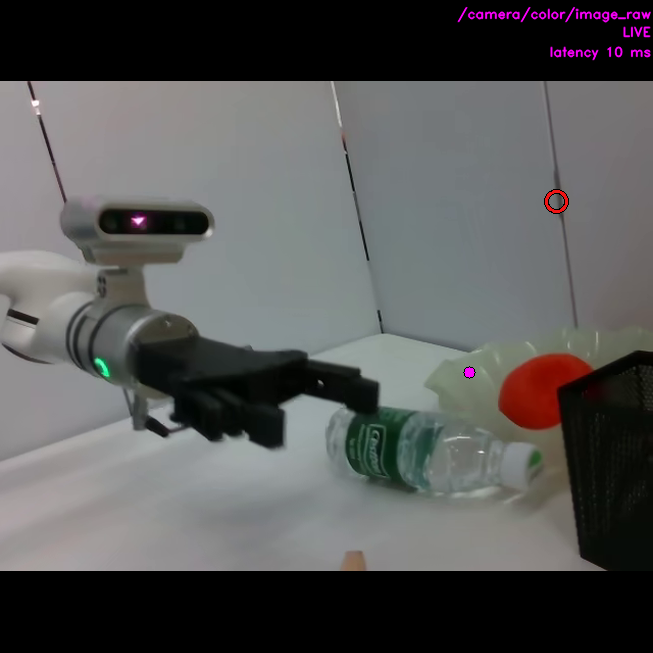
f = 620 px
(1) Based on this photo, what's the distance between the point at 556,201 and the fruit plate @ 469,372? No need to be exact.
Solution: 19cm
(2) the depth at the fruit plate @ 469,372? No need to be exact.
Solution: 61cm
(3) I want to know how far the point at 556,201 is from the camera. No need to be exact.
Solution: 61cm
